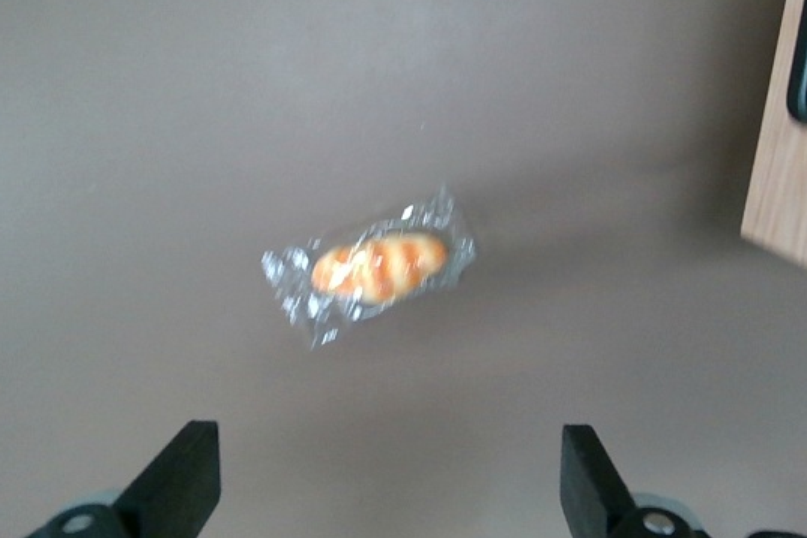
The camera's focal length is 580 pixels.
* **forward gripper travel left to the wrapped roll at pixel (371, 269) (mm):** 405
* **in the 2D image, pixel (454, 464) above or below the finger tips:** below
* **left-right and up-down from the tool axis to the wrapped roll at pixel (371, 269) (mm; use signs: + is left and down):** (42, 68)
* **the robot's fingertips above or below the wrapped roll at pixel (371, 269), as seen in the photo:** below
